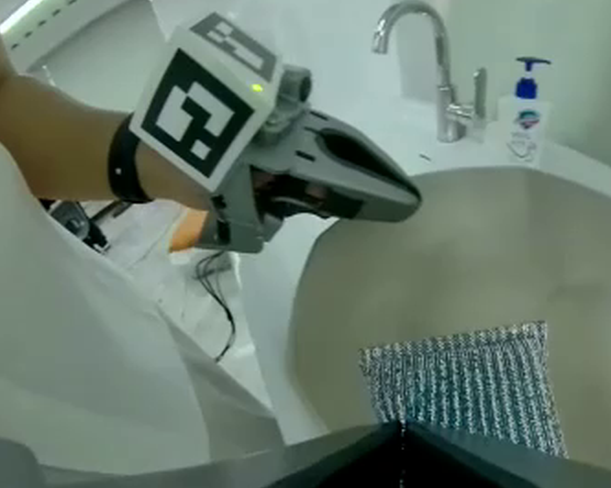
<question>Kindly provide the distance between point [232, 70] and the scrubber near [465, 386]. (Unit: centimeters) Format: JSON</question>
<answer>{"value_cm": 18.1}</answer>
<question>I'd like to know the distance between the sink near [571, 277] and point [492, 136]. (Unit: centimeters) Format: JSON</question>
<answer>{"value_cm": 35.4}</answer>
<question>Figure out whether the sink near [571, 277] or the scrubber near [465, 386] is nearer the camera. Format: JSON</question>
<answer>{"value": "scrubber"}</answer>
<question>Say the depth of point [237, 197]. (Unit: centimeters) Format: JSON</question>
<answer>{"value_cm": 17.8}</answer>
<question>How much further away from here is point [232, 70] than point [544, 424]? (Unit: centimeters) Format: JSON</question>
<answer>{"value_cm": 6.4}</answer>
<question>Give me the range from the camera to point [492, 136]. (Unit: centimeters) Format: JSON</question>
<answer>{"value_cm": 43.3}</answer>
<question>Report the depth value at point [582, 393]. (Unit: centimeters) Format: JSON</question>
<answer>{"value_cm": 11.9}</answer>
